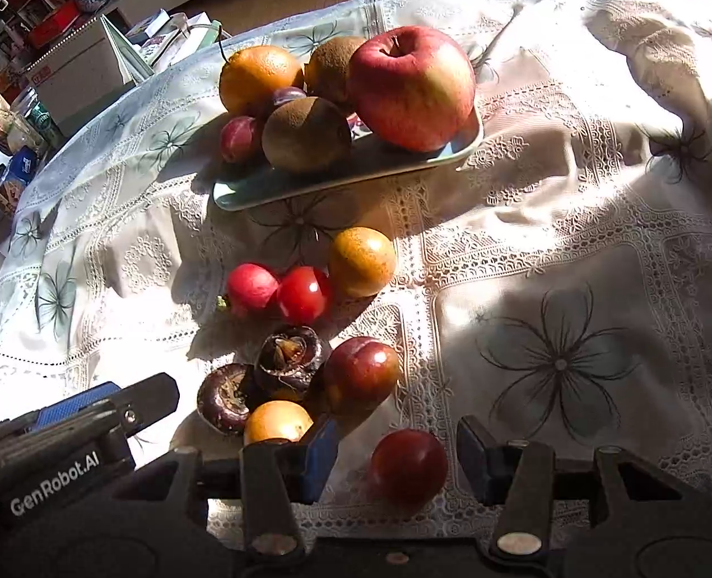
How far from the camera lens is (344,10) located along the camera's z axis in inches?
17.45

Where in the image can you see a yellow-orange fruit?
(362,262)

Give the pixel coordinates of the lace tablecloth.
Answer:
(585, 246)

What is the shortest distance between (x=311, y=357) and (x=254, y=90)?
0.677 ft

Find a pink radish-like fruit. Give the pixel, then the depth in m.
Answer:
(252,288), 0.238 m

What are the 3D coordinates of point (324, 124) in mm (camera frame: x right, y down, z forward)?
(-20, -99, 238)

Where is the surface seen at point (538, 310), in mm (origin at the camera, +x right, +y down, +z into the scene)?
(90, 10, 194)

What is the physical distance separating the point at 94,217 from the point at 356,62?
11.13 inches

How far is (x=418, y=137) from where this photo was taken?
22.7 centimetres

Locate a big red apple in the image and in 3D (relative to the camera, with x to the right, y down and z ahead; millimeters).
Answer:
[412, 87], at (27, -107, 201)

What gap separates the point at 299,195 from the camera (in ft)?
0.864

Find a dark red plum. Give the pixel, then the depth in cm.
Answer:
[409,473], 16.1 cm

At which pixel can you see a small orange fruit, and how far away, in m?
(277, 423), 0.189 m

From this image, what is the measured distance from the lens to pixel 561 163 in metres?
0.222

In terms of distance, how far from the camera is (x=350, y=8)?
1.470 feet

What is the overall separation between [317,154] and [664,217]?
0.208m

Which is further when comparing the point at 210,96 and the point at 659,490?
the point at 210,96

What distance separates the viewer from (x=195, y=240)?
0.950 feet

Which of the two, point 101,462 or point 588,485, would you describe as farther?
point 101,462

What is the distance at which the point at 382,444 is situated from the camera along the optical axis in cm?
17.3

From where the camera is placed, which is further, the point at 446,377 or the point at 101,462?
the point at 446,377

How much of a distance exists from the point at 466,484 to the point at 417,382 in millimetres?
56

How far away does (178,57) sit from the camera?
0.857 m
